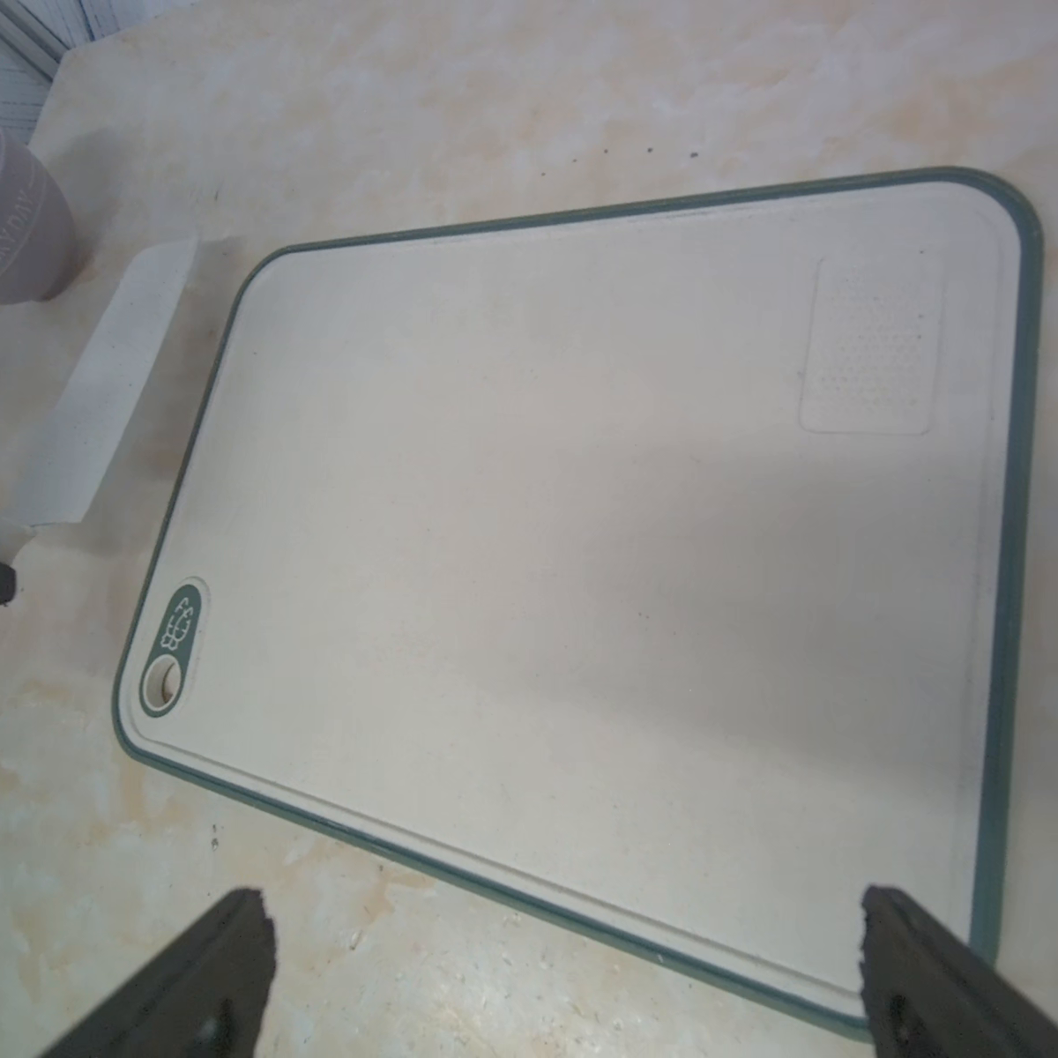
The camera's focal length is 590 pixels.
### Ignore everything else; how wide is the cutting board?
28.6 cm.

### Depth to the cutting board, please.
24.0 cm.

